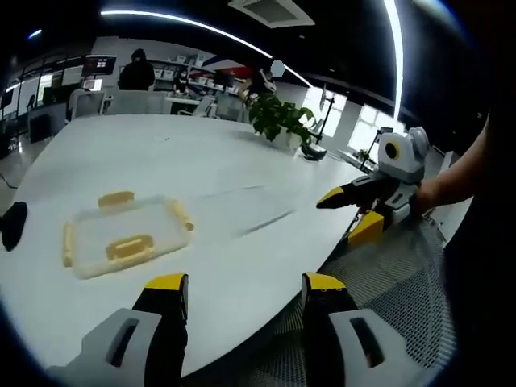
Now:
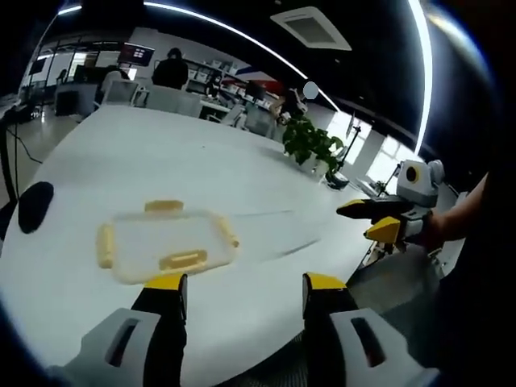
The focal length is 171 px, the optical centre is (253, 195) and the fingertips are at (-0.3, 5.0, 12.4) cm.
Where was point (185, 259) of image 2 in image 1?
[128, 245]
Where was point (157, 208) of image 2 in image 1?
[111, 202]
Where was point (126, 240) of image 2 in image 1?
[85, 237]
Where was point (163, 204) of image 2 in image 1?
[114, 197]
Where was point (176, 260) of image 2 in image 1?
[120, 247]
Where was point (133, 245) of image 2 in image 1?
[90, 241]
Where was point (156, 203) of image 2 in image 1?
[106, 197]
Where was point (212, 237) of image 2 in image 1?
[166, 222]
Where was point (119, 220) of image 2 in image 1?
[80, 220]
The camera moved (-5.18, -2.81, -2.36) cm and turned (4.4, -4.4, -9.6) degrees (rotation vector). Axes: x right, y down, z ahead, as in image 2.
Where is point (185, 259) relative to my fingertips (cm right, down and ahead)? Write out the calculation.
Match in image 1: (128, 245)
Lens distortion: too large to triangulate
Depth by eye ≈ 17.0 cm
Right of the camera ≈ -7.5 cm
Down from the camera ≈ 7.1 cm
Offset = (right, down, depth) - fingertips = (-7.5, 7.1, 17.0) - (-0.3, 5.0, 12.4) = (-7.2, 2.1, 4.6) cm
Would closing now pinch that exact spot? no
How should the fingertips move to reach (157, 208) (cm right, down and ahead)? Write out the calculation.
Match in image 1: (111, 202)
Lens distortion: too large to triangulate
Depth by eye ≈ 22.0 cm
Right of the camera ≈ -13.8 cm
Down from the camera ≈ 1.9 cm
Offset = (right, down, depth) - fingertips = (-13.8, 1.9, 22.0) - (-0.3, 5.0, 12.4) = (-13.5, -3.1, 9.6) cm
Would closing now pinch that exact spot? no
